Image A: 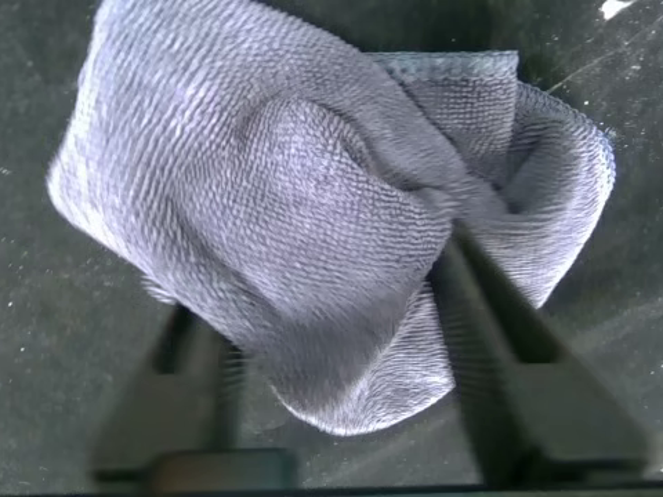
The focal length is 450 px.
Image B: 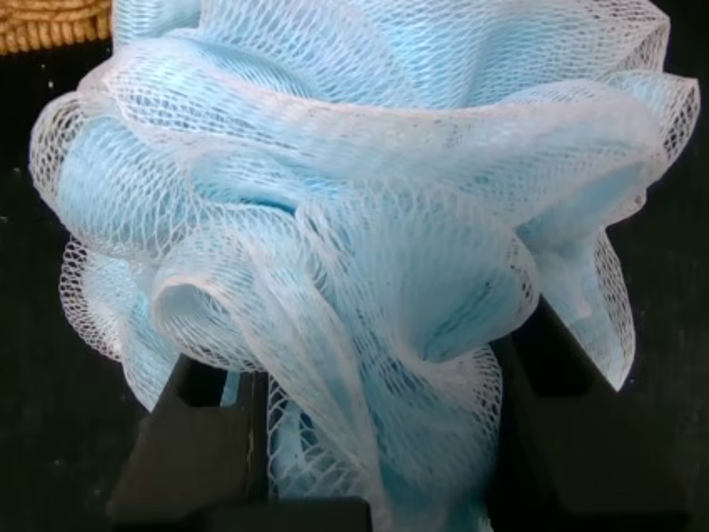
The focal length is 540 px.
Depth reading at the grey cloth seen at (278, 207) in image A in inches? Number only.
3.2
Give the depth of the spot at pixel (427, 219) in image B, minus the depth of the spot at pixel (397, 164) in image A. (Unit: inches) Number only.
-1.0
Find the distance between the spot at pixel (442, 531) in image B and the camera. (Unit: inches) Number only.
3.3
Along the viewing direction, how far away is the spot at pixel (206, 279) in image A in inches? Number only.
3.1
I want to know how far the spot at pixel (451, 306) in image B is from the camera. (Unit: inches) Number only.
3.1
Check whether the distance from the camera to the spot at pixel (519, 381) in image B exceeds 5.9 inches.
no
